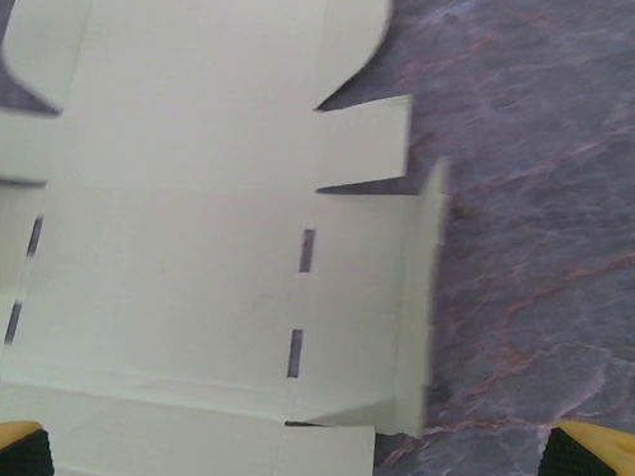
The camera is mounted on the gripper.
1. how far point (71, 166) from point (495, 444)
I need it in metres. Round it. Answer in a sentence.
I'd say 0.24 meters.
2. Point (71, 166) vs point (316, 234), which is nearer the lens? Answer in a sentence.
That would be point (316, 234).
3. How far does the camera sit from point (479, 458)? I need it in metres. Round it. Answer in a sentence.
The camera is 0.18 meters from point (479, 458).
